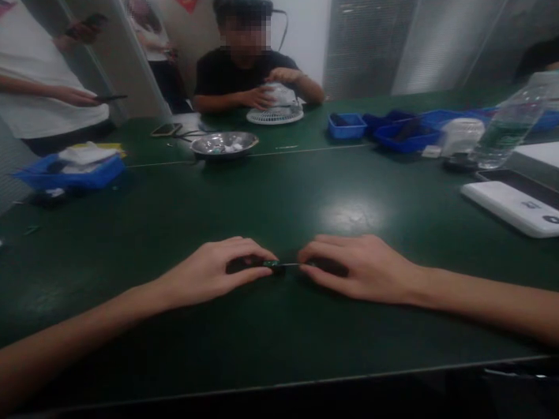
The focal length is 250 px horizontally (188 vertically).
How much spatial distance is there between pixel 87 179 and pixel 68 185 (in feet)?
0.158

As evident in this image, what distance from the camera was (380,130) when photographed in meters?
0.686

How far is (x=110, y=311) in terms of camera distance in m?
0.251

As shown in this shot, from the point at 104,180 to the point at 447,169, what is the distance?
81.5 centimetres

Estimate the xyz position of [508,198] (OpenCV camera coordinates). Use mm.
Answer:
(383, -27, 432)

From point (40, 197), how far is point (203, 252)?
1.804 feet

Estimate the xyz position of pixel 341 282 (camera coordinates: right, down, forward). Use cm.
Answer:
(6.8, 10.9, 29.1)

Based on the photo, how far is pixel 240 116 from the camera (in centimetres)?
93.3

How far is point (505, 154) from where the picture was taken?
0.545m

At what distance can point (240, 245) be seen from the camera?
0.318 metres

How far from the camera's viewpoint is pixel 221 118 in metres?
0.951

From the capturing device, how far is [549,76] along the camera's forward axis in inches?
17.25

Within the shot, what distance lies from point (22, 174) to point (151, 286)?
24.50 inches

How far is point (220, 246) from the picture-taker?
0.305 metres

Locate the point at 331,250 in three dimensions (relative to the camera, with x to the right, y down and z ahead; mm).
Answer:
(60, 62, 294)

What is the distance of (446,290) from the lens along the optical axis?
0.270 m
